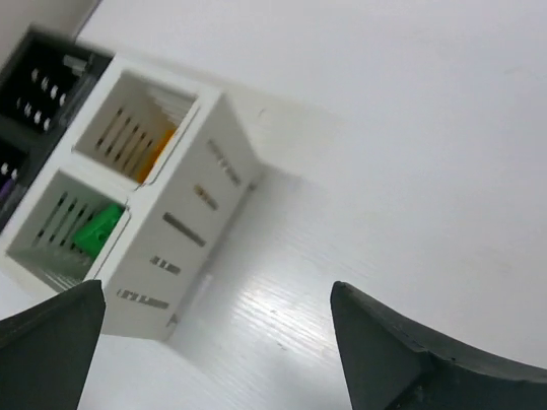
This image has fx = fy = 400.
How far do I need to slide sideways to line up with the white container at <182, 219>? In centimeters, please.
Left: 3.2 cm

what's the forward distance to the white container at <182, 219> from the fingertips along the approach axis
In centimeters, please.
Roughly 12.4 cm

